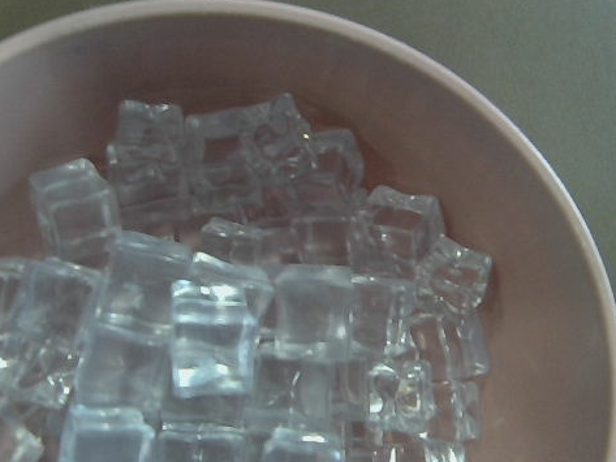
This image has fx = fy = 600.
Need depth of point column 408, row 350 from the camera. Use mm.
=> 194 mm
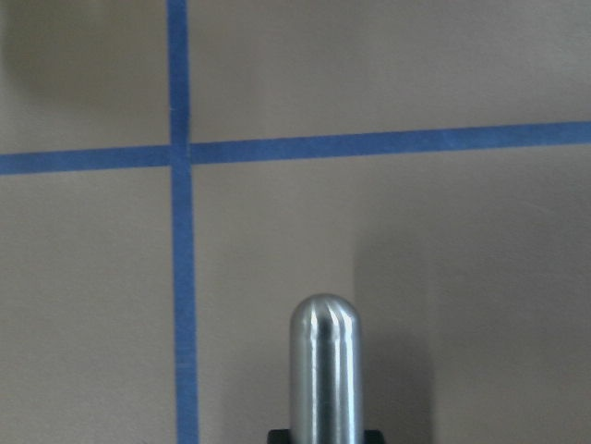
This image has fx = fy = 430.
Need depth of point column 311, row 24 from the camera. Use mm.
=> 195 mm
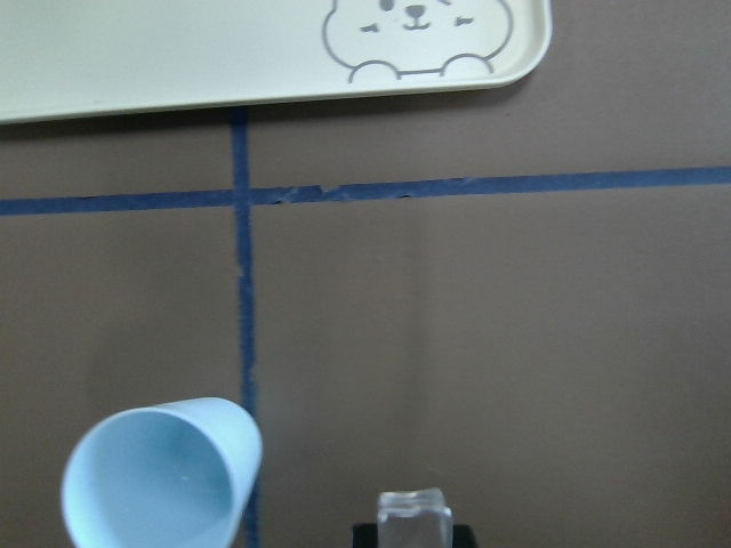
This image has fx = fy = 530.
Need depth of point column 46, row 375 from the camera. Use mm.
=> 315 mm
